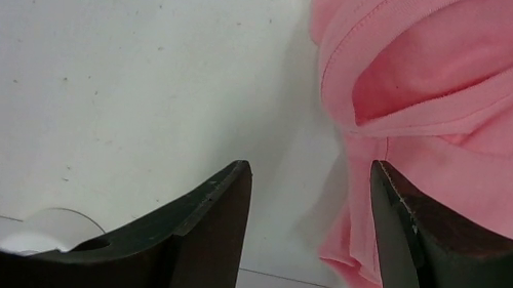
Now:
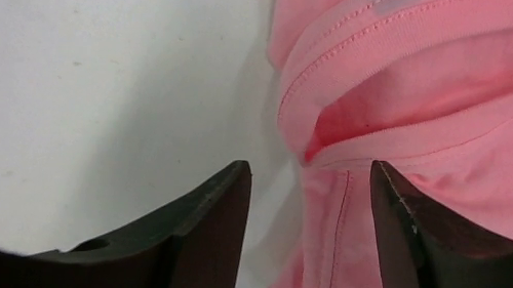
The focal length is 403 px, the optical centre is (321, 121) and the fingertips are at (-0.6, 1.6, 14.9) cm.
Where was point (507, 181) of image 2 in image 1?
out of view
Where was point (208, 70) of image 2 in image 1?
[261, 49]
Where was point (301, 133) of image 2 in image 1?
[341, 102]
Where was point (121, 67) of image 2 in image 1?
[192, 48]
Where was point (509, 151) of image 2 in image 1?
out of view
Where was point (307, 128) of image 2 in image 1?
[346, 97]
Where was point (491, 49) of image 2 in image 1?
[502, 7]
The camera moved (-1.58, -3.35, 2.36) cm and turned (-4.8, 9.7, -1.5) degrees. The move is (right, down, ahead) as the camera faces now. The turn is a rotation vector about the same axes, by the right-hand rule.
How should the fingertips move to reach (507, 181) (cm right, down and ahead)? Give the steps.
Same point in image 1: out of view, so can't triangulate
Estimated depth ≈ 16.3 cm
Right of the camera = (x − centre x) × depth / focal length = (507 − 321) × 16.3 / 403 = 7.5 cm
Down from the camera = (y − centre y) × depth / focal length = (181 − 121) × 16.3 / 403 = 2.4 cm
From the fingertips = (right, down, depth) − fingertips = (7.5, 2.4, 16.3) − (-0.6, 1.6, 14.9) = (8.1, 0.8, 1.4) cm
If I closed now, would that point be between the fingertips? no
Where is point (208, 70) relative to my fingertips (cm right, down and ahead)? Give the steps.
Same point in image 1: (261, 49)
Lens distortion: small
Corrected for the turn = (261, 49) rotated by (4.8, -9.7, 1.5) degrees = (189, 7)
Disparity in y = 7 − 70 = -63 px
Pixels from centre = 7 − 121 = -114 px
Depth = (focal length × move down − pixels from centre × move ahead) / disparity = (403 × (-3.35) − (-114) × 2.36) / (-63) = (-1350.05 − (-269.04)) / (-63) = -1081.01 / (-63) = 17.2 cm
Right of the camera = (x − centre x) × depth / focal length = (208 − 321) × 17.2 / 403 = -4.8 cm
Down from the camera = (y − centre y) × depth / focal length = (70 − 121) × 17.2 / 403 = -2.2 cm
From the fingertips = (right, down, depth) − fingertips = (-4.8, -2.2, 17.2) − (-0.6, 1.6, 14.9) = (-4.2, -3.8, 2.3) cm
If I closed now, would that point be between the fingertips? no
